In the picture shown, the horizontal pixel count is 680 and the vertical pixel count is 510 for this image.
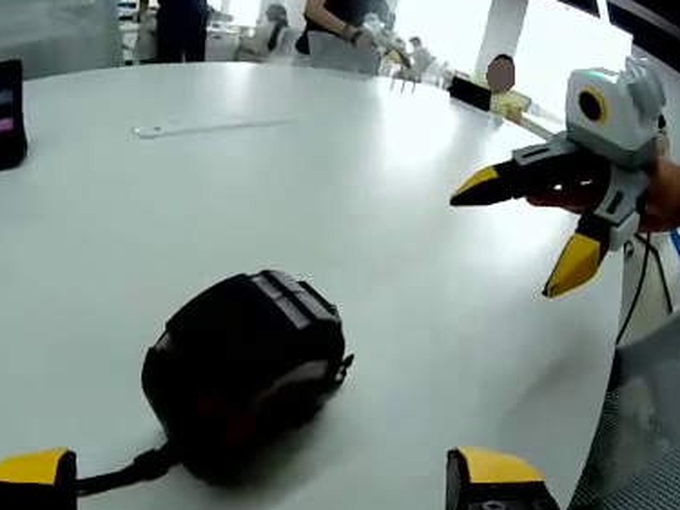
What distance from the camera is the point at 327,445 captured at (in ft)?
0.62

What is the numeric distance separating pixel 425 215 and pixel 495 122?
50.50 inches

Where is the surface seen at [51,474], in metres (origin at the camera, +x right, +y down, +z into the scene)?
(-0.073, 0.058, 0.067)

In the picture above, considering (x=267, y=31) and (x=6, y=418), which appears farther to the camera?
(x=267, y=31)

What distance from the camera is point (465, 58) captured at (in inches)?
191.62

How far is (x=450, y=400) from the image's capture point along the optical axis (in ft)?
0.77

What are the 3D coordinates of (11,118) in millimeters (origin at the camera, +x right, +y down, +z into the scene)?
(-376, -173, 308)

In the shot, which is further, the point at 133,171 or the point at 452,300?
the point at 133,171

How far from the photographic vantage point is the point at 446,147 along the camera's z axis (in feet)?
2.62

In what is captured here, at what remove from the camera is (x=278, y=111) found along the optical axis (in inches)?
26.94

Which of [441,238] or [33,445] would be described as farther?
[441,238]

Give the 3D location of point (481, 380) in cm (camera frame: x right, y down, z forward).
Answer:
(10.6, 8.9, 25.8)

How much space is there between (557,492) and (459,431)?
0.09 m

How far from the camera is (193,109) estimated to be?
0.59 m

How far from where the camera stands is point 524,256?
456mm

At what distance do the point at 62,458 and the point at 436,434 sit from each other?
199 millimetres

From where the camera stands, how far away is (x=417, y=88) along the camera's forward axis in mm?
1696

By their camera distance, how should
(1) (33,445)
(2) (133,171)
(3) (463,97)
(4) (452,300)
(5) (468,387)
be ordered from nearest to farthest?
(1) (33,445) → (5) (468,387) → (4) (452,300) → (2) (133,171) → (3) (463,97)

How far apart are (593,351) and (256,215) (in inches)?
14.70

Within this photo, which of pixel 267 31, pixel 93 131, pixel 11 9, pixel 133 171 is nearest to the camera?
pixel 133 171

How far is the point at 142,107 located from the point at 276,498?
62.8 cm

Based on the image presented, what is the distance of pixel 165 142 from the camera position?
1.493ft

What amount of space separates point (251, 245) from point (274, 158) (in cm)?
20.8
